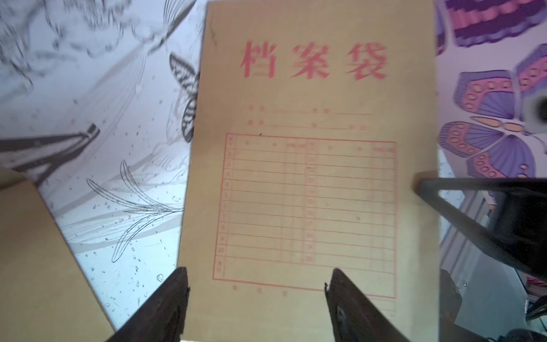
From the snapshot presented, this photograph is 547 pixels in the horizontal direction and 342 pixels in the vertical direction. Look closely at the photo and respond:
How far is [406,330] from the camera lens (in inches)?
7.61

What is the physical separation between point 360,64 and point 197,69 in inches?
6.91

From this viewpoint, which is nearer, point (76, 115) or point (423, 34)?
point (76, 115)

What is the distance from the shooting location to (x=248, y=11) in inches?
9.04

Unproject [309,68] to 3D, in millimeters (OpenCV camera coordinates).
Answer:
(37, -104, 220)

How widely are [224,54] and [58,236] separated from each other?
0.726 ft

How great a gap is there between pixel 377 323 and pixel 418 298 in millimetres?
174

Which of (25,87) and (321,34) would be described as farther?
(321,34)

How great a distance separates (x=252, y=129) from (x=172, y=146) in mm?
84

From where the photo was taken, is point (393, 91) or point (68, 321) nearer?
point (68, 321)

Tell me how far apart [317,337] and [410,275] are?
0.329 feet

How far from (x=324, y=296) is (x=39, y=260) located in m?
0.238

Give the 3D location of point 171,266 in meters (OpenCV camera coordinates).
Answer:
(-0.099, 0.086, 0.194)

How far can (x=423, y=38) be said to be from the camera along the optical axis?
0.721 ft

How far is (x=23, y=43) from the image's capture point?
0.153 metres

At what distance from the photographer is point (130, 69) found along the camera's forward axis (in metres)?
0.189

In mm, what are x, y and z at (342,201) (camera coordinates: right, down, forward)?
(66, 28, 206)

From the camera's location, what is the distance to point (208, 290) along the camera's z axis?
0.198 meters

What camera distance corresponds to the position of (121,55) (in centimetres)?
18.6

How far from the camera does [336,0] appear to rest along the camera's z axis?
0.744ft

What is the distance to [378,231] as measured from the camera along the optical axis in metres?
0.202
